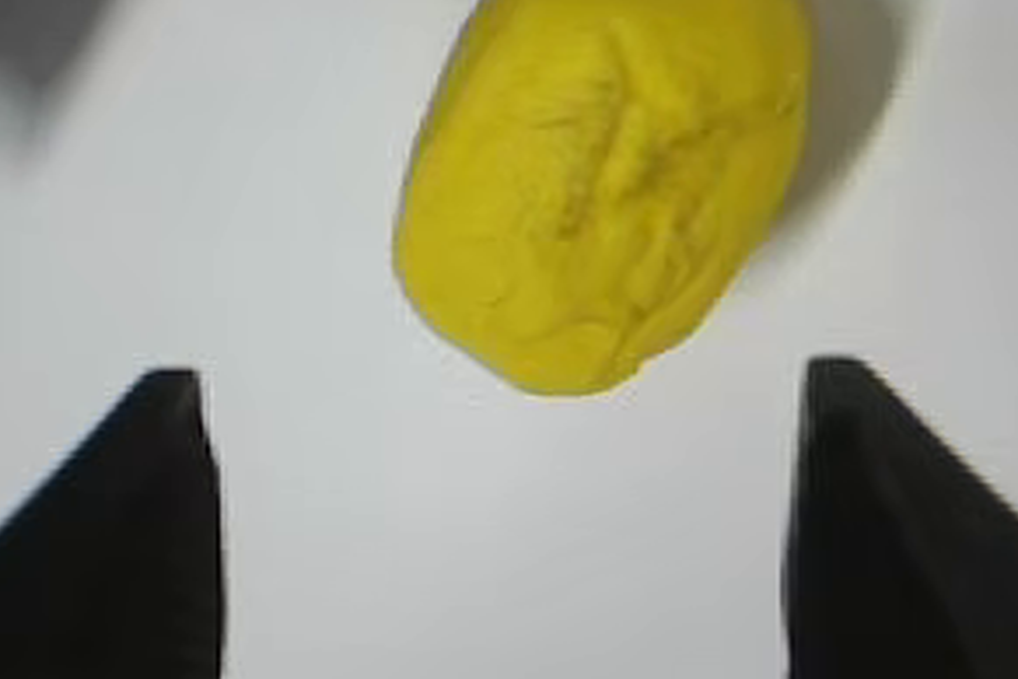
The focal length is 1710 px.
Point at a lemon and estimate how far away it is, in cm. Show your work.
Location: (603, 141)
Endpoints: (456, 50), (771, 225)
Size in pixels = √((771 − 456)² + (225 − 50)²) = 360 px
Physical size ≈ 4.3 cm
Distance from the camera = focal length × physical size / size in pixels = 1710 × 4.3 / 360 = 20.4 cm
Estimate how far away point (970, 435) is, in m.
0.234
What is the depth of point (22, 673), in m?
0.080
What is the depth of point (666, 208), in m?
0.198
